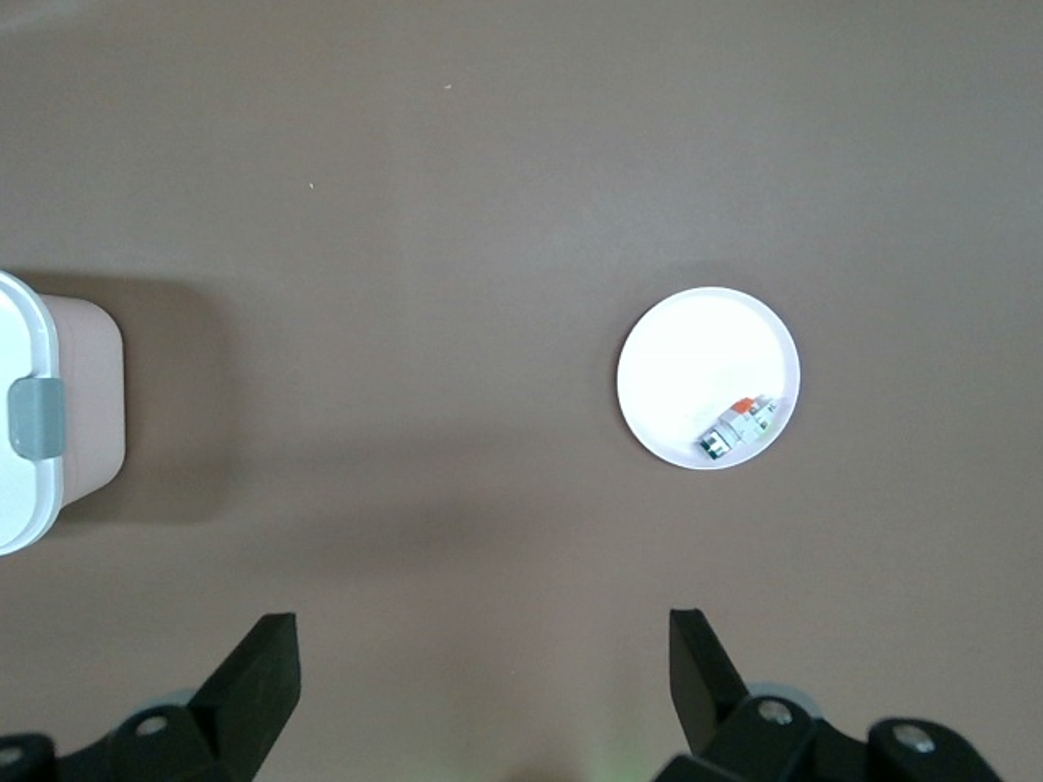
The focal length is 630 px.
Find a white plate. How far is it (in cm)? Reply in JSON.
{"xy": [708, 349], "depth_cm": 64.3}
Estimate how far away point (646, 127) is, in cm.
62.3
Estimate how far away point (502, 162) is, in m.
0.627
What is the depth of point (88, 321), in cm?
58.6
